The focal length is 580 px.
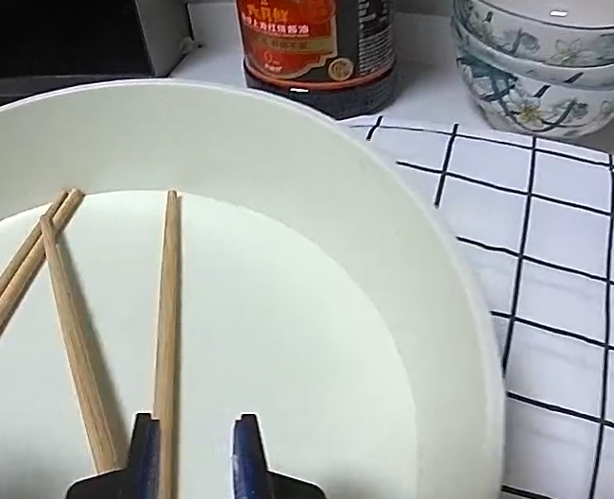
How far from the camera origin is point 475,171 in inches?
11.83

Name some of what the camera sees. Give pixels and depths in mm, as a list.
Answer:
- crossed chopsticks (165, 320): 214 mm
- dish (437, 264): 169 mm

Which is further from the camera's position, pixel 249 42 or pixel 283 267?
pixel 249 42

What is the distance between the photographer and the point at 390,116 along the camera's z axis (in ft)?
1.18

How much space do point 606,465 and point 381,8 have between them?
0.26m

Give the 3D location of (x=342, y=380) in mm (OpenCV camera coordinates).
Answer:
(13, 45, 201)

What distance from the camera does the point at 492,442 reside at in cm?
12.2

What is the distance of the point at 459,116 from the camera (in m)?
0.36

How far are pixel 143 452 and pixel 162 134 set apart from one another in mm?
184

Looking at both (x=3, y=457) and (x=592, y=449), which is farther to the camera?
(x=592, y=449)

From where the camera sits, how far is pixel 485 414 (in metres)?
0.13

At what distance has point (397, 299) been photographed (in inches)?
7.95

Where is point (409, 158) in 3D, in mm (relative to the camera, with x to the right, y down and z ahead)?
(56, -49, 310)

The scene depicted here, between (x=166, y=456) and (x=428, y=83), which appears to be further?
(x=428, y=83)

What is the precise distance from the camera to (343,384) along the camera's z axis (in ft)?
0.66

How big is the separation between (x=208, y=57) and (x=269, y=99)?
0.778 ft

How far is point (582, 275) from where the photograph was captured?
26.2 centimetres

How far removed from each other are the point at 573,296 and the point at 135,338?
19.7 centimetres
